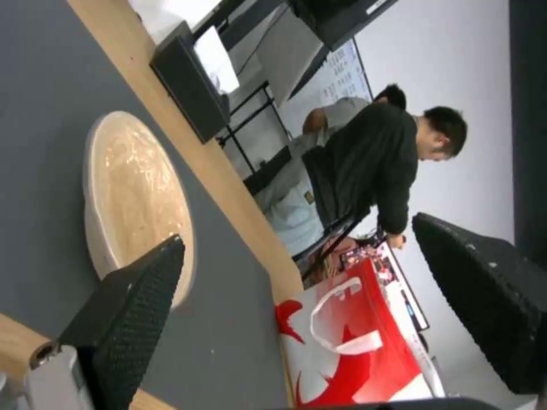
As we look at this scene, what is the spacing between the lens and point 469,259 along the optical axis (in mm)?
90

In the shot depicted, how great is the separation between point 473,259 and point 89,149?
32.8 centimetres

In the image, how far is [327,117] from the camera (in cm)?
191.3

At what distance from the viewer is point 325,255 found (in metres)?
1.726

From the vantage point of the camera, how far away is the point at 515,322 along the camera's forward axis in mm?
75

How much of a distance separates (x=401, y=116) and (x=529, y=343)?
4.533 feet

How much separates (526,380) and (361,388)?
56.1 cm

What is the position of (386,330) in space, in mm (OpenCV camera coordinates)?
(224, 181, 552)

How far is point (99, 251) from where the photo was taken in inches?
10.69

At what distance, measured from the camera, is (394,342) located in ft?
1.798

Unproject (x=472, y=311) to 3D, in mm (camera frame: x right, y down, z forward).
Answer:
(65, 25, 90)

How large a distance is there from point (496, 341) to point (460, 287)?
1.6 cm

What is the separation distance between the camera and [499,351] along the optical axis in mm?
81

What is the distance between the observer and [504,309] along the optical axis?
0.078 meters

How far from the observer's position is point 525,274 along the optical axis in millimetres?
80

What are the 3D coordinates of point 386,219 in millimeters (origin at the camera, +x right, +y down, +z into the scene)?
(547, 38, 1350)

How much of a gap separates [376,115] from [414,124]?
0.172 metres
